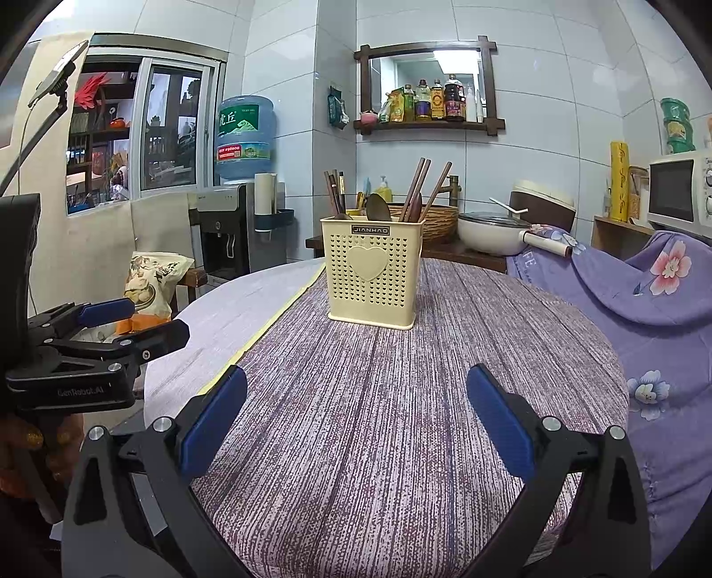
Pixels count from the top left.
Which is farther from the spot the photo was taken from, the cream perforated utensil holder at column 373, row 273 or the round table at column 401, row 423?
It's the cream perforated utensil holder.
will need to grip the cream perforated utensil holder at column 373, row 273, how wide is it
It measures about 13.2 centimeters.
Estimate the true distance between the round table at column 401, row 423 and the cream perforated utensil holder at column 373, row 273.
I get 21.1 centimeters.
